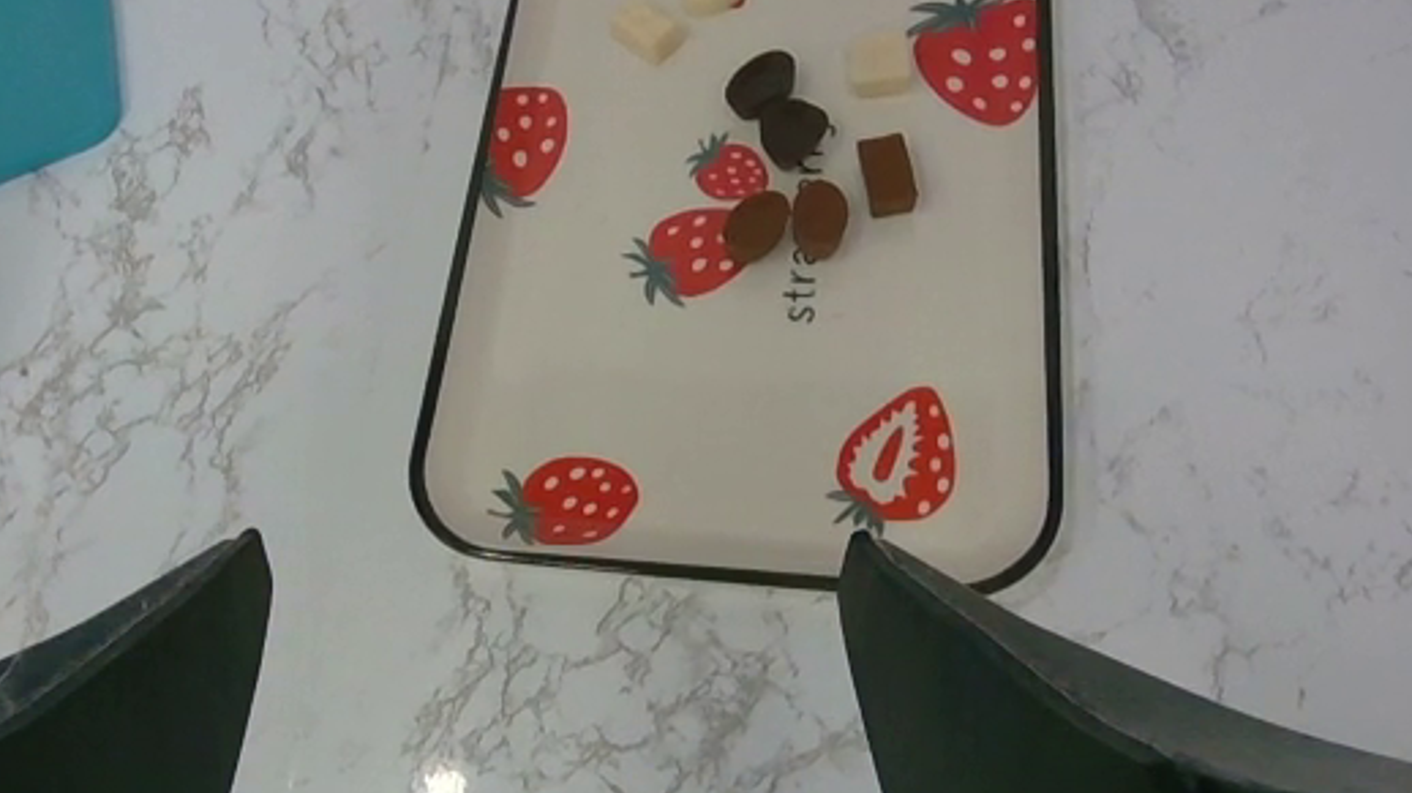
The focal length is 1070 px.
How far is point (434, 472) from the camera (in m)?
0.472
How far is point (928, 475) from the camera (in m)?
0.430
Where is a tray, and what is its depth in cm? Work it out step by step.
Pixel: (691, 421)
Endpoints: (459, 246), (1056, 246)
Apparent size = 1056 - 459 = 597 px
True size: about 26.7 cm
Depth = focal length * true size / apparent size = 1070 * 26.7 / 597 = 47.9 cm
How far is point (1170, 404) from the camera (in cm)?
42.3
